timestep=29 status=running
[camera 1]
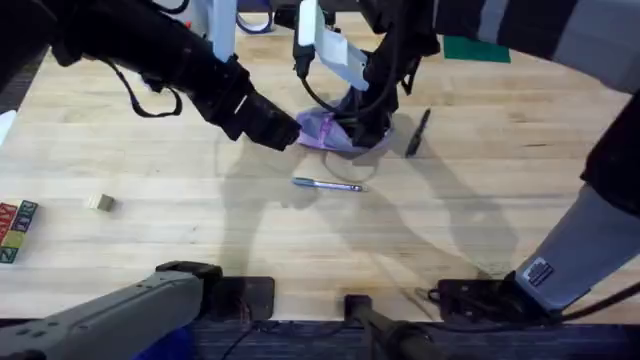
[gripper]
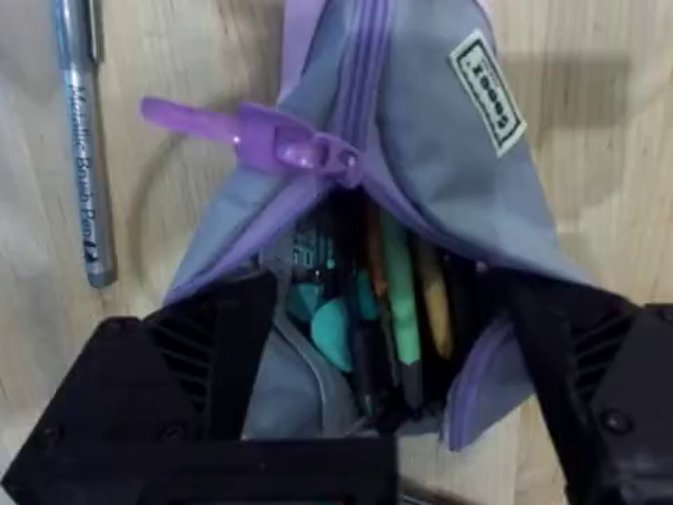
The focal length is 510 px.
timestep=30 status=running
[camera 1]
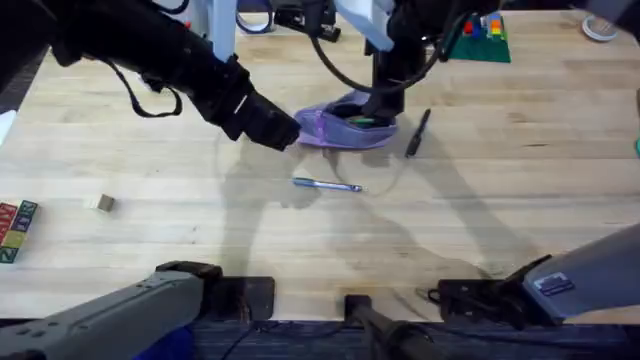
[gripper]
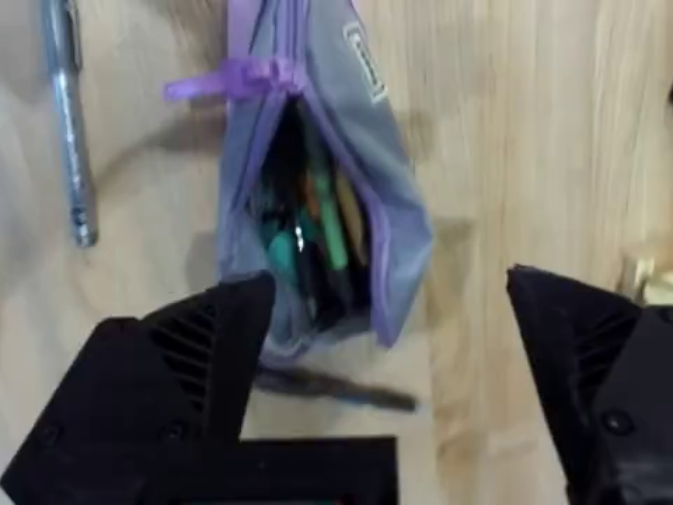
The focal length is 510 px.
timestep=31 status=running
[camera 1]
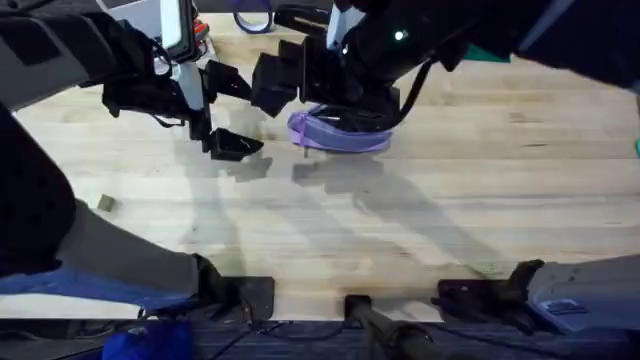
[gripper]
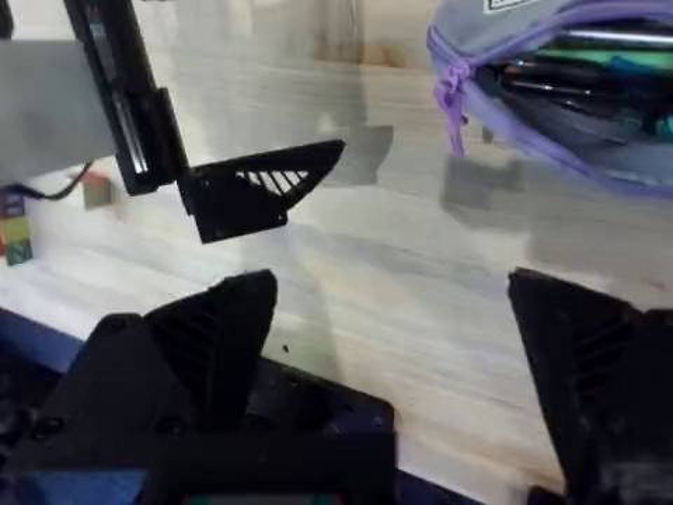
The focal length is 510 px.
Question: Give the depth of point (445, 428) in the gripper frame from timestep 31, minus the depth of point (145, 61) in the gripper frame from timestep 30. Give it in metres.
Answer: 0.147

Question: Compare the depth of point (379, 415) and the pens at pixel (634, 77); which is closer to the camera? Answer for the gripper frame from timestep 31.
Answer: pens at pixel (634, 77)

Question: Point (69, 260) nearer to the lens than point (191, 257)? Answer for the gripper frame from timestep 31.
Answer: no

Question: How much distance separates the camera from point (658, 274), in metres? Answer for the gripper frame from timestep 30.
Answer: 0.387

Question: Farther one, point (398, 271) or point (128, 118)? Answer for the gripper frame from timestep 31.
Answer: point (398, 271)

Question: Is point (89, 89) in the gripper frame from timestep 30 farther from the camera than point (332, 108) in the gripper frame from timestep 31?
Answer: no

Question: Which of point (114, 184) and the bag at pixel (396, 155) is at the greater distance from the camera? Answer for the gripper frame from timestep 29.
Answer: point (114, 184)

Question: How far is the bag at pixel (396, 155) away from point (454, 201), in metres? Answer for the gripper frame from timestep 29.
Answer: 0.026

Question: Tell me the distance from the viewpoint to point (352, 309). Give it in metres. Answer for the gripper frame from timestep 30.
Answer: 0.313

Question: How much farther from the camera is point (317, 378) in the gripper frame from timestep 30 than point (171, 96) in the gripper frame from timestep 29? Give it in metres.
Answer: 0.145

